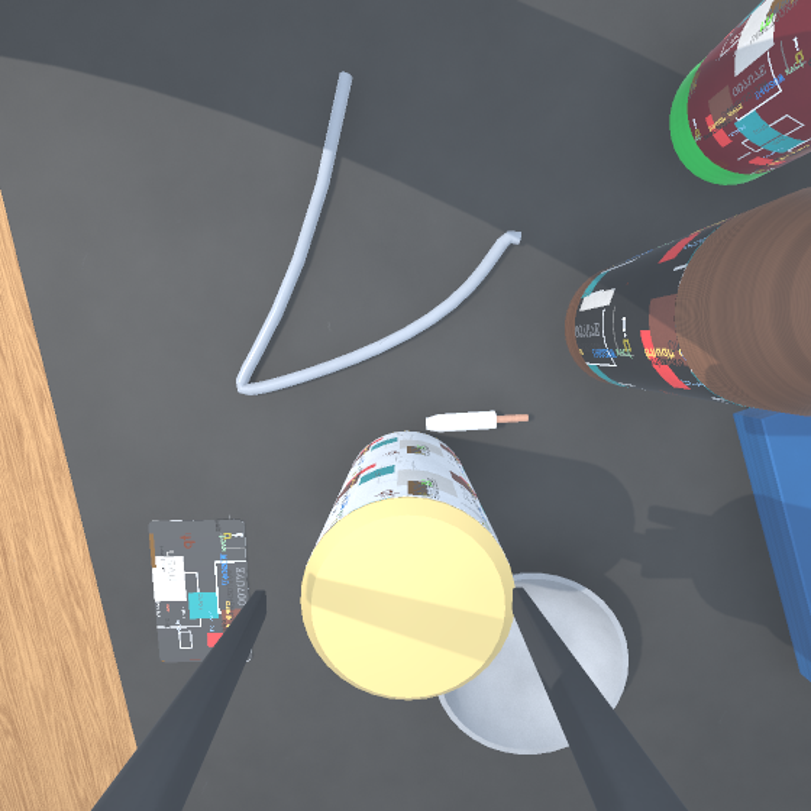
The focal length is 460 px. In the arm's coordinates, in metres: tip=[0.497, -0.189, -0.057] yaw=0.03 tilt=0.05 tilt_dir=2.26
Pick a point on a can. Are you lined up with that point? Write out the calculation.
Can: pixel (407, 575)
Spot straight below the gripper: (391, 582)
Error right in the picture ≈ 0.004 m
Error up in the picture ≈ 0.002 m
Picture right, in the arm's axes = (cos(yaw), sin(yaw)) = (cos(0.03), sin(0.03)) = (1.000, 0.030)
Picture up, in the arm's axes = (-sin(yaw), cos(yaw)) = (-0.030, 1.000)
Move = error right · picture right + error up · picture up = 0.004 · (1.000, 0.030) + 0.002 · (-0.030, 1.000) = (0.004, 0.002) m
Target = tip + move = (0.497, -0.189) + (0.004, 0.002) = (0.501, -0.187) m
Length of the move = √(0.004² + 0.002²) = 0.004 m
Lined up (within 0.02 m)? 0.004 < 0.02, so yes
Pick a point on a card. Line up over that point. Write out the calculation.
Card: pixel (196, 584)
Spot straight below the gripper: (391, 582)
Error right in the picture ≈ -0.116 m
Error up in the picture ≈ -0.066 m
Picture right, in the arm's axes = (cos(yaw), sin(yaw)) = (cos(0.03), sin(0.03)) = (1.000, 0.030)
Picture up, in the arm's axes = (-sin(yaw), cos(yaw)) = (-0.030, 1.000)
Move = error right · picture right + error up · picture up = -0.116 · (1.000, 0.030) + (-0.066) · (-0.030, 1.000) = (-0.114, -0.069) m
Target = tip + move = (0.497, -0.189) + (-0.114, -0.069) = (0.383, -0.258) m
Length of the move = √((-0.114)² + (-0.069)²) = 0.133 m
Lined up already (within 0.02 m)? 0.133 ≥ 0.02, so no
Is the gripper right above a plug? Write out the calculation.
Plug: pixel (469, 420)
Spot straight below the gripper: (391, 582)
Error right in the picture ≈ 0.038 m
Error up in the picture ≈ 0.031 m
Picture right, in the arm's axes = (cos(yaw), sin(yaw)) = (cos(0.03), sin(0.03)) = (1.000, 0.030)
Picture up, in the arm's axes = (-sin(yaw), cos(yaw)) = (-0.030, 1.000)
Move = error right · picture right + error up · picture up = 0.038 · (1.000, 0.030) + 0.031 · (-0.030, 1.000) = (0.037, 0.032) m
Target = tip + move = (0.497, -0.189) + (0.037, 0.032) = (0.534, -0.157) m
Length of the move = √(0.037² + 0.032²) = 0.049 m
Lined up (within 0.02 m)? 0.049 ≥ 0.02, so no
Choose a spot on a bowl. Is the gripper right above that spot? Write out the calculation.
Bowl: pixel (514, 684)
Spot straight below the gripper: (391, 582)
Error right in the picture ≈ 0.067 m
Error up in the picture ≈ -0.125 m
Picture right, in the arm's axes = (cos(yaw), sin(yaw)) = (cos(0.03), sin(0.03)) = (1.000, 0.030)
Picture up, in the arm's axes = (-sin(yaw), cos(yaw)) = (-0.030, 1.000)
Move = error right · picture right + error up · picture up = 0.067 · (1.000, 0.030) + (-0.125) · (-0.030, 1.000) = (0.071, -0.123) m
Target = tip + move = (0.497, -0.189) + (0.071, -0.123) = (0.568, -0.312) m
Length of the move = √(0.071² + (-0.123)²) = 0.142 m
Lined up (within 0.02 m)? 0.142 ≥ 0.02, so no
